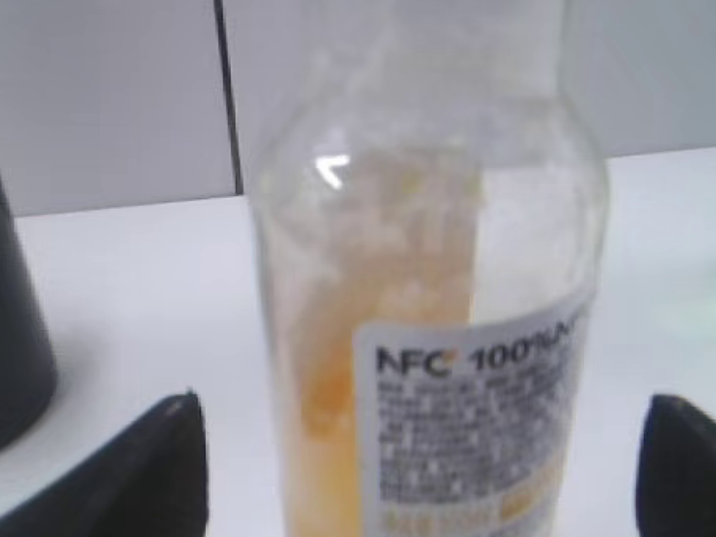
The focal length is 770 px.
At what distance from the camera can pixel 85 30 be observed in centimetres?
31.4

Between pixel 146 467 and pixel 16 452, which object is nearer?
pixel 146 467

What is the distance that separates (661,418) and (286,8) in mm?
264

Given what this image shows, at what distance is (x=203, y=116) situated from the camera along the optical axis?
0.343 m

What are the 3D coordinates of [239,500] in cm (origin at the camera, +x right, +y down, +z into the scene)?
(-3.2, 6.3, 21.4)

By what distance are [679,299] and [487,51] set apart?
0.147 m

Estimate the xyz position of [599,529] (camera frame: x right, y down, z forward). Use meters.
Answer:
(0.064, 0.069, 0.203)

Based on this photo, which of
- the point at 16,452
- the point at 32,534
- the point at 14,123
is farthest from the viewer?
the point at 14,123

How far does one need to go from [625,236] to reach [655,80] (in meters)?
0.106

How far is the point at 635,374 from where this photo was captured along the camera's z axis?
24.7 cm

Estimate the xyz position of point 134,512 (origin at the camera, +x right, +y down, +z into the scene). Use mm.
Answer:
(-26, 29, 95)

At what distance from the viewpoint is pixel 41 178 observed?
338mm

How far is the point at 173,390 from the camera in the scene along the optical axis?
25.1 centimetres

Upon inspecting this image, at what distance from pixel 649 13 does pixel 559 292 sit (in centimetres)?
17.5

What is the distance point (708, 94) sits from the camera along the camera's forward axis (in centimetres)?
38.6

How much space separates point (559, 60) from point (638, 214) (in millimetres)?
85

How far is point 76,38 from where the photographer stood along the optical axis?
315mm

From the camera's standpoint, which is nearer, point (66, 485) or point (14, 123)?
point (66, 485)

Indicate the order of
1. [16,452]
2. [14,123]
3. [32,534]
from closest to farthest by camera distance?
[32,534], [16,452], [14,123]

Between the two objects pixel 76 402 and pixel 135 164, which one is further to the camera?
pixel 135 164

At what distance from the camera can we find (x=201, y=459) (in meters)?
0.118

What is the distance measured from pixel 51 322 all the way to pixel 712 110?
0.327 meters

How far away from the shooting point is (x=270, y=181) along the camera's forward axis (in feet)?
1.067
